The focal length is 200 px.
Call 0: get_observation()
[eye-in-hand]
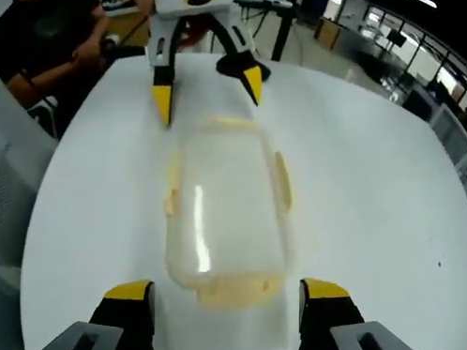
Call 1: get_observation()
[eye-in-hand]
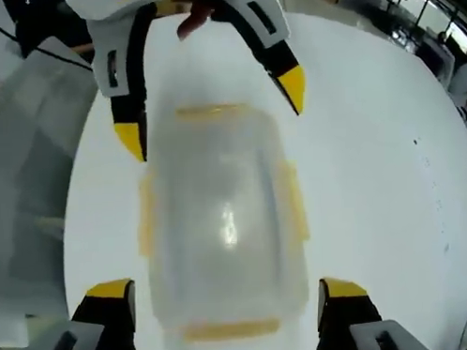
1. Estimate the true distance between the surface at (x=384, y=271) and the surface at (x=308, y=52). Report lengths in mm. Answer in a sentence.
The Euclidean distance from the surface at (x=384, y=271) to the surface at (x=308, y=52) measures 411 millimeters.
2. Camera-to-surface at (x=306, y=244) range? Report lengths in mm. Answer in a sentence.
The surface at (x=306, y=244) lies at roughly 192 millimeters from the camera.
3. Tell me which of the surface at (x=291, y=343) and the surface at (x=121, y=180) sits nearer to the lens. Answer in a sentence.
In the comparison between the surface at (x=291, y=343) and the surface at (x=121, y=180), the closer to the camera is the surface at (x=291, y=343).
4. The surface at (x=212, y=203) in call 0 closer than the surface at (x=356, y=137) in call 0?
yes
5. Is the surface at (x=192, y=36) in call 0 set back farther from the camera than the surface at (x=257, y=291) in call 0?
yes
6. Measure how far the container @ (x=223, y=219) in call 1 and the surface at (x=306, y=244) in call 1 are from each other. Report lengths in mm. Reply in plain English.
Straight-line distance, the container @ (x=223, y=219) in call 1 to the surface at (x=306, y=244) in call 1: 93 millimeters.
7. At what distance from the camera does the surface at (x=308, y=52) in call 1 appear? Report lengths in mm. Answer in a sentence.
Seen from the camera, the surface at (x=308, y=52) in call 1 lies at a depth of 338 millimeters.
